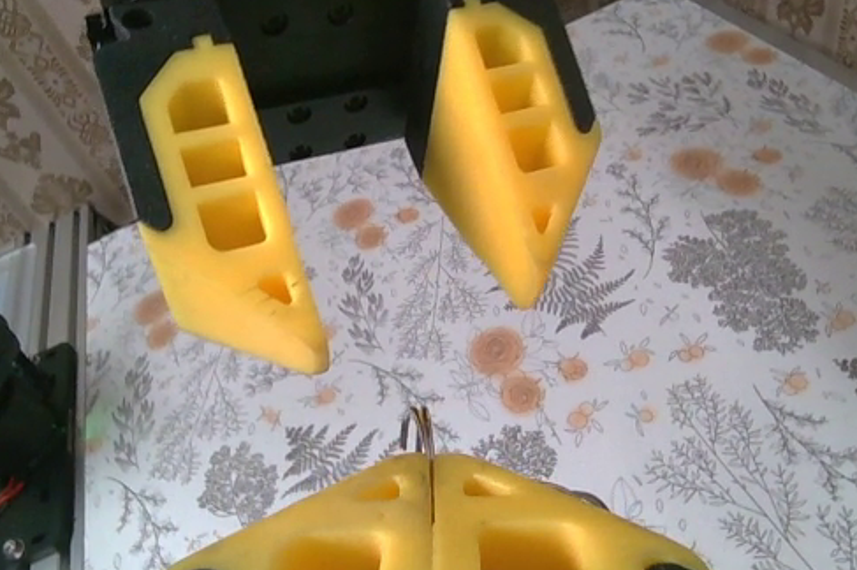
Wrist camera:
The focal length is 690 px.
[request] Looking at the gripper, is the floral table cover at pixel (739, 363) off to its left or its right?
[reply] right
[request] The floral table cover: how far in front of the fingers, along the direction the hand points? No need to be exact. Say it as you would aloud.
[reply] twenty-nine centimetres
